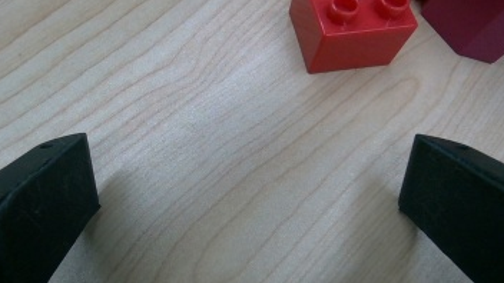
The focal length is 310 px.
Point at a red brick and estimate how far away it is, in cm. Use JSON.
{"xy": [352, 25], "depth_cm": 10.0}
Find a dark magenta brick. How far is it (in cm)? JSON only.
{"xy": [476, 19], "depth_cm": 10.8}
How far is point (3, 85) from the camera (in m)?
0.11
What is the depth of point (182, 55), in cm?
11.7
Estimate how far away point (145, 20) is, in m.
0.12
